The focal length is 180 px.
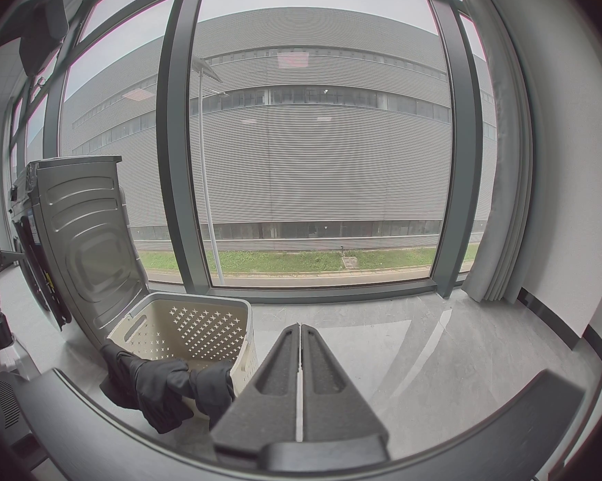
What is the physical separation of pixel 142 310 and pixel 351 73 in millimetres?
1243

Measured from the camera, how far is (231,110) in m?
0.66

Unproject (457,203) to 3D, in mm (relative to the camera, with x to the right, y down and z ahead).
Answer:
(868, -197, 783)

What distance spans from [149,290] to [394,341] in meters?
1.19

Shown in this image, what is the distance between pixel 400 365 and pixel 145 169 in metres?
1.53

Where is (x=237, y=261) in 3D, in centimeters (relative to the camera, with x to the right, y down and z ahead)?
(-35.1, 11.9, 95.6)

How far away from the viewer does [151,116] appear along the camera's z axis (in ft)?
2.04

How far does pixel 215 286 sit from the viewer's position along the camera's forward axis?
3.309ft

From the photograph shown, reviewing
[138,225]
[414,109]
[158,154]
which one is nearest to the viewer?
[158,154]

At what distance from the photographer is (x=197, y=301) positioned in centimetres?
48.3

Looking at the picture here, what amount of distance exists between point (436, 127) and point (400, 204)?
18.86 inches

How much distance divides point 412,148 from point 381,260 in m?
0.63

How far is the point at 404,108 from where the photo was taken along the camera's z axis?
0.67m

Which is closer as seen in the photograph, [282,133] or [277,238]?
[282,133]

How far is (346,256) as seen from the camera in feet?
3.16

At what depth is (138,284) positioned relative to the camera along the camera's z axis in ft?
2.02

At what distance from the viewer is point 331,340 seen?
0.73m

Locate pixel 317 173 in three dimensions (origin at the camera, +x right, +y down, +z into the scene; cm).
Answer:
(7.8, -31.0, 79.5)

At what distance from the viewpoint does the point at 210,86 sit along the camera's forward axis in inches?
23.54

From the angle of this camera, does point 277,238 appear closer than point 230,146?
No

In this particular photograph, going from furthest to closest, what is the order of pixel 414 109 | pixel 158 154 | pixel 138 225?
pixel 138 225 > pixel 414 109 > pixel 158 154

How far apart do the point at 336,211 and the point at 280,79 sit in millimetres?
681

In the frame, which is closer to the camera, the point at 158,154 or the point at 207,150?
the point at 158,154
